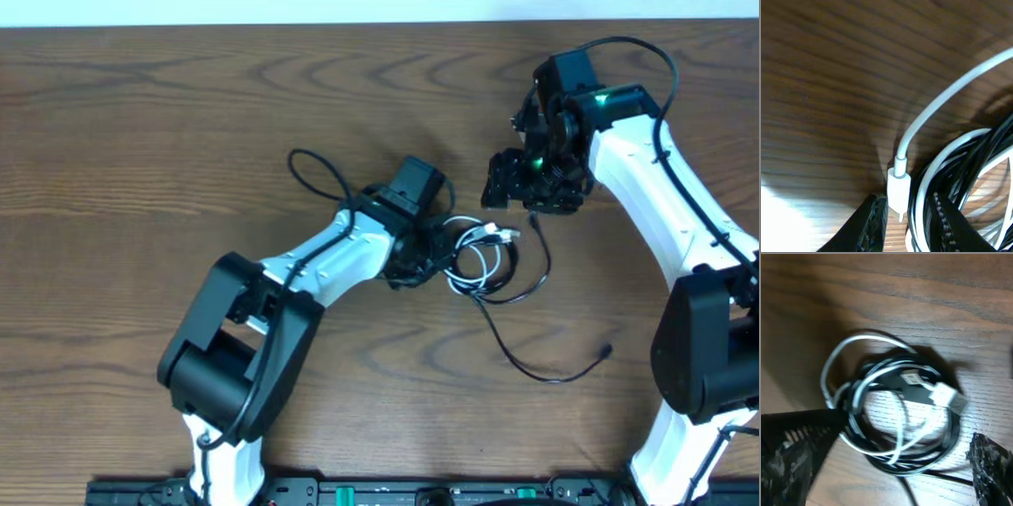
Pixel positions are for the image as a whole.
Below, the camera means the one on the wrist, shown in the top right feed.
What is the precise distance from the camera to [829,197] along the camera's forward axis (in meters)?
0.088

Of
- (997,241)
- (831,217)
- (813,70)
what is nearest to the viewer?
(813,70)

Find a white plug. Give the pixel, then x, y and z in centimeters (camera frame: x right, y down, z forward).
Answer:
(898,189), at (0.5, 2.5, 9.1)

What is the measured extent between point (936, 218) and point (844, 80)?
57 mm

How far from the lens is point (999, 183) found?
12.2cm

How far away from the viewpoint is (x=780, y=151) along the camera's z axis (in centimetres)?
7.3

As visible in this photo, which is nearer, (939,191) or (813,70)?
(813,70)

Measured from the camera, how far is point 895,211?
0.100 metres

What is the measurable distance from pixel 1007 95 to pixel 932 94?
0.038 meters

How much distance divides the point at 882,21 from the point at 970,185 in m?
0.071

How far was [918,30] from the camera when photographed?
0.223 feet

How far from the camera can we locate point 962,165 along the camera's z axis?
0.304 ft

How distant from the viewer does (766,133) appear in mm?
69

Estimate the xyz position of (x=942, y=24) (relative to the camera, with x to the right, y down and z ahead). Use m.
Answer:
(0.017, -0.032, 0.070)

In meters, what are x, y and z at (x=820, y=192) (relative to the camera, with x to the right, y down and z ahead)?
(-0.024, 0.025, 0.086)

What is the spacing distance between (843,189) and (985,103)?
67mm

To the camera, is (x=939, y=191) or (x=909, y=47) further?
(x=939, y=191)

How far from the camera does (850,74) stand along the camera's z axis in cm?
6.8
